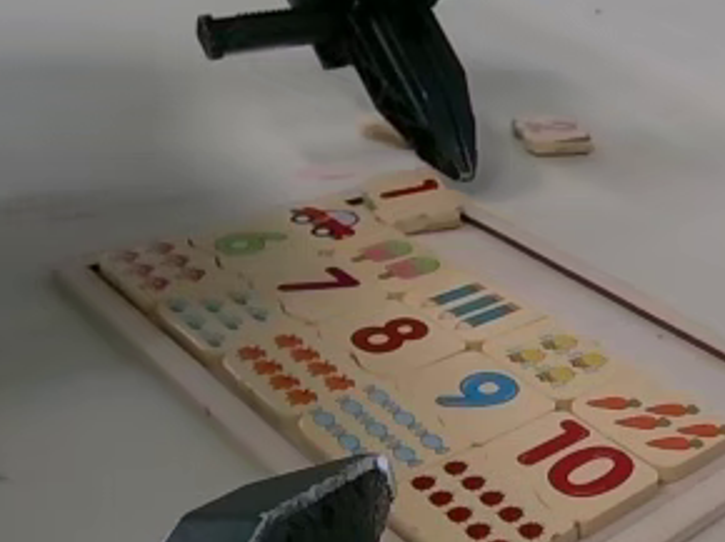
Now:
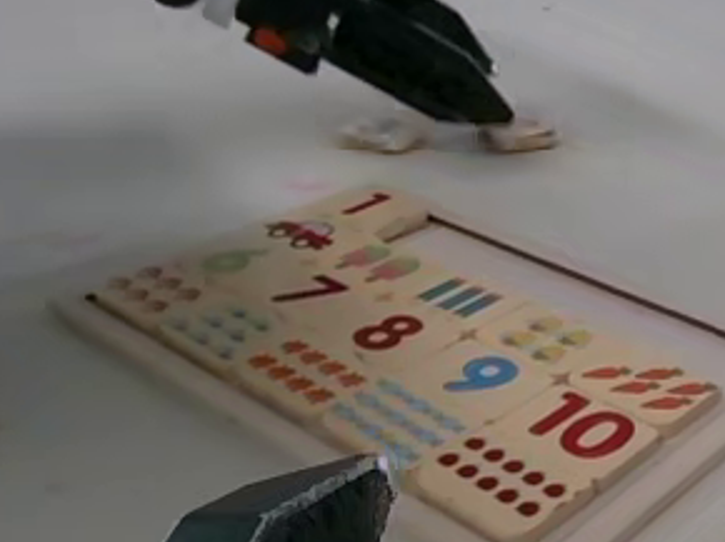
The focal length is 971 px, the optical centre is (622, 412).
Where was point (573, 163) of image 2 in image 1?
[609, 171]
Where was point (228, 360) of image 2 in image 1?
[217, 349]
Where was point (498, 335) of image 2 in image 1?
[506, 350]
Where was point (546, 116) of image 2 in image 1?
[584, 119]
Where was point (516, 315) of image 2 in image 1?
[529, 330]
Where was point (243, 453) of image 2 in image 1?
[212, 460]
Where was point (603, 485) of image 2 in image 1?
[588, 529]
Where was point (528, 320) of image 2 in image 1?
[542, 336]
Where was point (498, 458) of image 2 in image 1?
[477, 486]
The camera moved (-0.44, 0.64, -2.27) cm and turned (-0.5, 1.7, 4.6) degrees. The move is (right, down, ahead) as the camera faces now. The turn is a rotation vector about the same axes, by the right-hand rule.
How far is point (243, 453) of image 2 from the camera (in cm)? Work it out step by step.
Same point in image 1: (212, 460)
Lens distortion: small
Without the rotation = (212, 460) rotated by (0.5, -1.7, -4.6) degrees = (183, 486)
Parallax in x = 183 − 243 = -60 px
Pixels from centre = 183 − 622 = -439 px
Depth = (focal length × move right − pixels from centre × move ahead) ÷ parallax = (971 × (-0.44) − (-439) × (-2.27)) ÷ (-60) = (-427.24 − 996.53) ÷ (-60) = -1423.77 ÷ (-60) = 23.7 cm
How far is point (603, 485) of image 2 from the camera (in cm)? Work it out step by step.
Same point in image 1: (588, 529)
Lens distortion: small
Without the rotation = (588, 529) rotated by (0.5, -1.7, -4.6) degrees = (568, 524)
Parallax in y = 524 − 485 = 39 px
Pixels from centre = 524 − 412 = 112 px
Depth = (focal length × move down − pixels from centre × move ahead) ÷ parallax = (971 × 0.64 − 112 × (-2.27)) ÷ 39 = (621.44 − (-254.24)) ÷ 39 = 875.68 ÷ 39 = 22.5 cm
